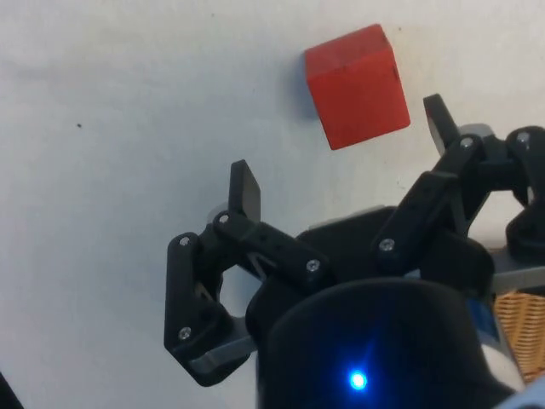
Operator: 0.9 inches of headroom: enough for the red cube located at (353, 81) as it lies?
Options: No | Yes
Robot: No
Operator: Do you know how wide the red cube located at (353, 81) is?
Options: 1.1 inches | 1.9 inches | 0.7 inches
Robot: 1.9 inches
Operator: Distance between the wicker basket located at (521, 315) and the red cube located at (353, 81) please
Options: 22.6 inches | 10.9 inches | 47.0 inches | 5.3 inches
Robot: 10.9 inches
